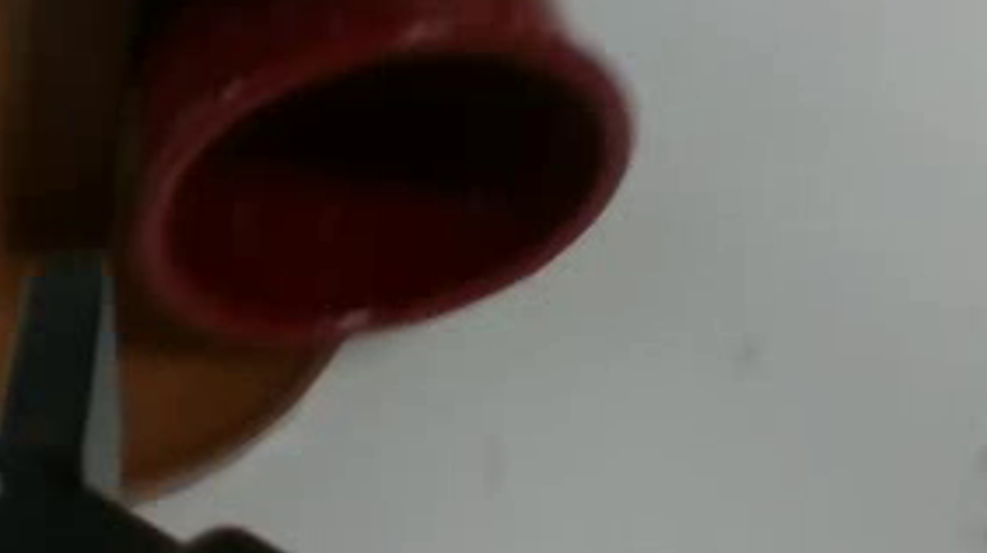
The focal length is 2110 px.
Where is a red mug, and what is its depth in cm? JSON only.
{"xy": [379, 131], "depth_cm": 45.1}
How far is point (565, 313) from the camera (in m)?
0.48
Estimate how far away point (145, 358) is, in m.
0.45
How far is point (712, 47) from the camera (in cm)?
53.3
